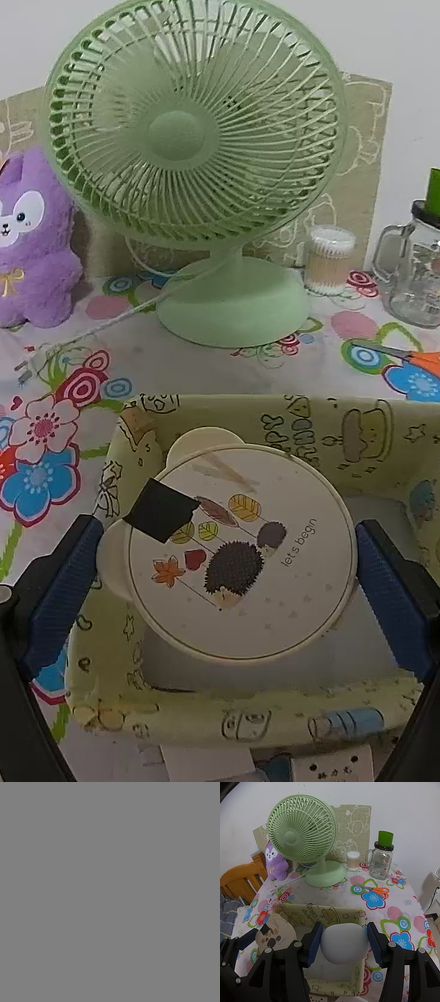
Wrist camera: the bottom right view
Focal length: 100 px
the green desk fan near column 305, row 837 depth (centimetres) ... 20.4
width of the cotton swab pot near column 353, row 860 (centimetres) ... 5.1
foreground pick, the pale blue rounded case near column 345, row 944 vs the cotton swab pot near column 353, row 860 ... pale blue rounded case
